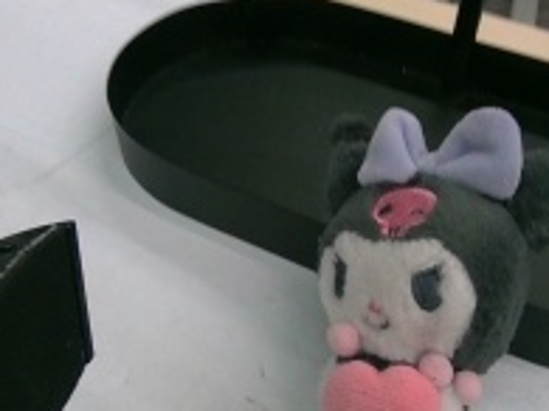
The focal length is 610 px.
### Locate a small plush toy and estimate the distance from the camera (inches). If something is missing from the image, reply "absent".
(415, 305), 6.2 inches

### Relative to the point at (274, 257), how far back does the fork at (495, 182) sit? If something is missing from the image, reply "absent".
absent

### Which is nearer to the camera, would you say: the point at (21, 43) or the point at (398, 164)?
the point at (398, 164)

